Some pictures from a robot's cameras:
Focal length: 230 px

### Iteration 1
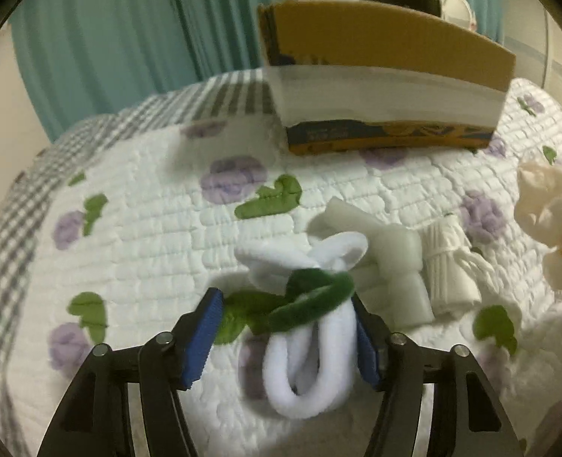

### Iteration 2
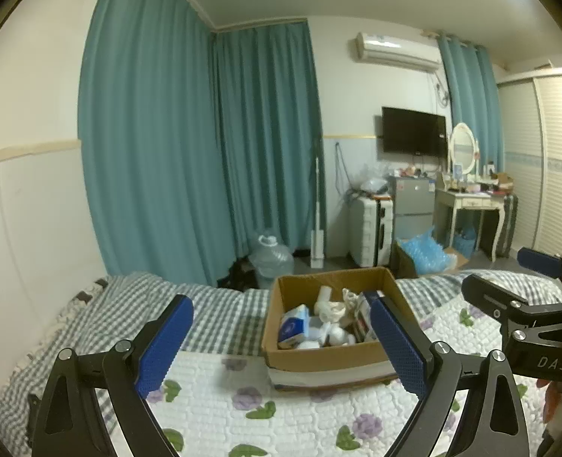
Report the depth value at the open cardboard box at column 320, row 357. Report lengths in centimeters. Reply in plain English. The open cardboard box at column 320, row 357 is at a depth of 25.4cm.
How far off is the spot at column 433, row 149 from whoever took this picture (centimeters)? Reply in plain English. From where the picture was taken, the spot at column 433, row 149 is about 179.5cm away.
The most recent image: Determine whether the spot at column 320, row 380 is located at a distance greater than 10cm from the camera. Yes.
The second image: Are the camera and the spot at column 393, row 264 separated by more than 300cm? No.
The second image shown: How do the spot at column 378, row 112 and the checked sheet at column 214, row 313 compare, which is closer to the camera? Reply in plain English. Out of the spot at column 378, row 112 and the checked sheet at column 214, row 313, closest to the camera is the checked sheet at column 214, row 313.
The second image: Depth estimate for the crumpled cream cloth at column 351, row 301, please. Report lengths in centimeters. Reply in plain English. As far as I can tell, the crumpled cream cloth at column 351, row 301 is 39.0cm from the camera.
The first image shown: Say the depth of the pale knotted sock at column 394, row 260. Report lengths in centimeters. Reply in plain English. The camera is separated from the pale knotted sock at column 394, row 260 by 10.8cm.
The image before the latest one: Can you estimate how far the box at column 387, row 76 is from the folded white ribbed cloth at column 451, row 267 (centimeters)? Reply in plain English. The actual distance between the folded white ribbed cloth at column 451, row 267 and the box at column 387, row 76 is close to 11.8cm.
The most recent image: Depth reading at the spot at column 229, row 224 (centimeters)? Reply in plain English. The spot at column 229, row 224 has a depth from the camera of 214.5cm.
